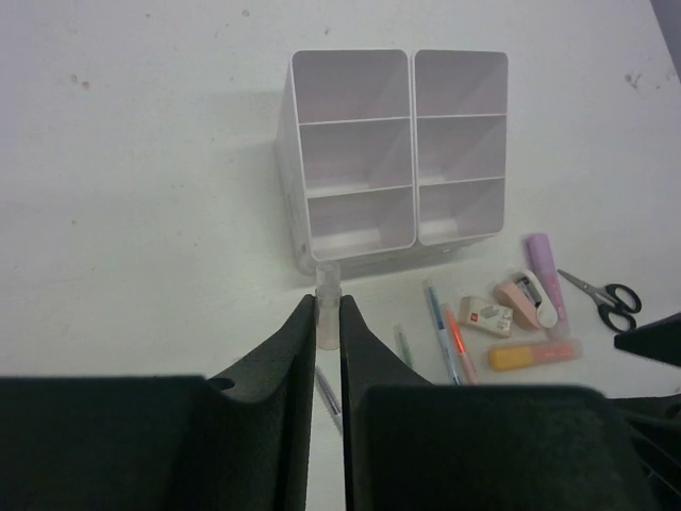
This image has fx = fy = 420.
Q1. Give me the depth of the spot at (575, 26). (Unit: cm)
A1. about 58.1cm

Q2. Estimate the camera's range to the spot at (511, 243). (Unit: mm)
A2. about 472mm

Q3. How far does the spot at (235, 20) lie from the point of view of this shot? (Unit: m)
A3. about 0.437m

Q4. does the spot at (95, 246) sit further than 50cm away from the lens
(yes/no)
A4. no

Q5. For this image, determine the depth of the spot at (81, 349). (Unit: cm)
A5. about 33.5cm

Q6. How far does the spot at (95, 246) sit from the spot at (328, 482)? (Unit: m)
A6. about 0.289m

